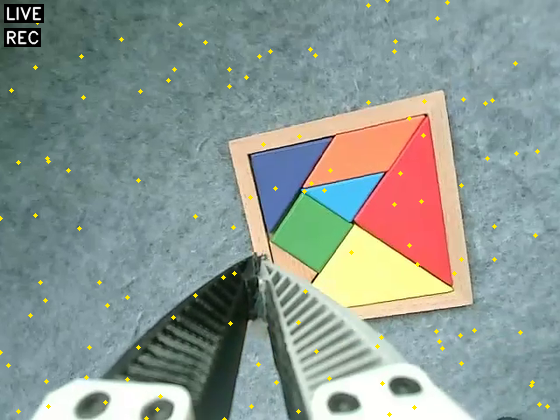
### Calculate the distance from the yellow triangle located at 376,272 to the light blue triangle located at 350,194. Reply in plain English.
The distance of the yellow triangle located at 376,272 from the light blue triangle located at 350,194 is about 0.049 m.

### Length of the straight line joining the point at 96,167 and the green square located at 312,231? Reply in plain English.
The real-world distance between the point at 96,167 and the green square located at 312,231 is approximately 0.142 m.

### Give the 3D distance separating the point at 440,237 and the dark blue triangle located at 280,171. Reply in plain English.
The real-world distance between the point at 440,237 and the dark blue triangle located at 280,171 is approximately 0.098 m.

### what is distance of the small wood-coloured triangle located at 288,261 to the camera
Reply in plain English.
The depth of the small wood-coloured triangle located at 288,261 is 0.237 m.

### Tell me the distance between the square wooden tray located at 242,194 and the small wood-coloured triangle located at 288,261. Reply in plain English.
Measured point to point, the square wooden tray located at 242,194 and the small wood-coloured triangle located at 288,261 are 0.049 m apart.

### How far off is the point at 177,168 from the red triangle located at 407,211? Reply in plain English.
A straight line from the red triangle located at 407,211 to the point at 177,168 would be 0.139 m long.

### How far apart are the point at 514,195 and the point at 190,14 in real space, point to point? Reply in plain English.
The vector from the point at 514,195 to the point at 190,14 has a length of 0.207 m.

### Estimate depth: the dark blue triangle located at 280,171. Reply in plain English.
The picture puts the dark blue triangle located at 280,171 at a depth of 0.227 m.

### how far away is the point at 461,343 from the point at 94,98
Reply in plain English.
Measured in 3D, the distance from the point at 94,98 to the point at 461,343 is 0.268 m.

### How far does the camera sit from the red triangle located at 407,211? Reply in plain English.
Measured from the camera, the red triangle located at 407,211 is 0.221 m away.

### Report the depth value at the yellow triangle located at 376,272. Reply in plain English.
Looking through the camera, the yellow triangle located at 376,272 is about 0.231 m away.

